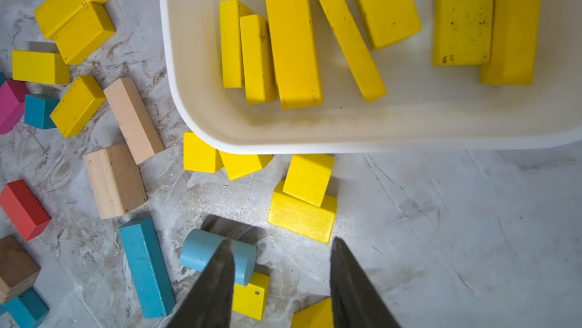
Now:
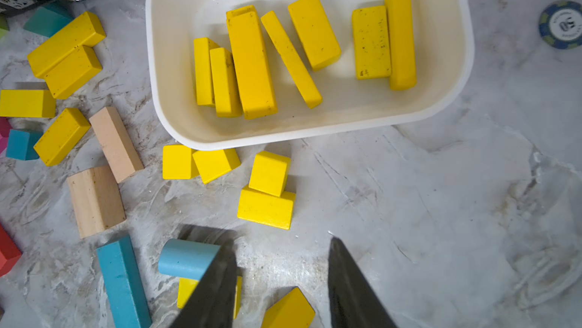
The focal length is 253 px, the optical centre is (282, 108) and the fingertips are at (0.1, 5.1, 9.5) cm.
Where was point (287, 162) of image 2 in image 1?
[330, 167]
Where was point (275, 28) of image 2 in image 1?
out of view
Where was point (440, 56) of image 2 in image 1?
[579, 48]
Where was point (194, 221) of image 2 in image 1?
[219, 212]
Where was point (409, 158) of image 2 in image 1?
[491, 174]
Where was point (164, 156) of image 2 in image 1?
[185, 142]
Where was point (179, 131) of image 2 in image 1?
[199, 124]
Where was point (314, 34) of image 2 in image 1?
[384, 1]
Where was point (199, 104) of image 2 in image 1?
[225, 86]
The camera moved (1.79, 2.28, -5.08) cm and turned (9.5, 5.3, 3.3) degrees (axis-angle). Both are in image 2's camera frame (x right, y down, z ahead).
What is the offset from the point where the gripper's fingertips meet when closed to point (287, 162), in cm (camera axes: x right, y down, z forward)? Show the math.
Same point in image 1: (330, 167)
Lens distortion: small
Without the rotation = (330, 167) rotated by (-9.5, -5.3, -3.3) degrees = (313, 210)
Shift in y = 210 − 162 = 48 px
Pixels from centre = 210 − 108 = 102 px
Depth = (focal length × move down − pixels from centre × move ahead) / shift = (253 × 2.28 − 102 × (-5.08)) / 48 = (576.84 − (-518.16)) / 48 = 1095 / 48 = 22.8 cm
Right of the camera ≈ 0.4 cm
Down from the camera ≈ 4.5 cm
From the fingertips = (right, down, depth) − fingertips = (0.4, 4.5, 22.8) − (0.1, 5.1, 9.5) = (0.3, -0.6, 13.3) cm
Would the fingertips close on that exact spot? no
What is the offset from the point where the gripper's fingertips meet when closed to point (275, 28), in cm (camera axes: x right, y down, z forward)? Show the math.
Same point in image 1: out of view, so can't triangulate
Depth by eye ≈ 22.8 cm
Right of the camera ≈ -0.7 cm
Down from the camera ≈ -6.7 cm
From the fingertips = (right, down, depth) − fingertips = (-0.7, -6.7, 22.8) − (0.1, 5.1, 9.5) = (-0.8, -11.8, 13.3) cm
Would the fingertips close on that exact spot? no
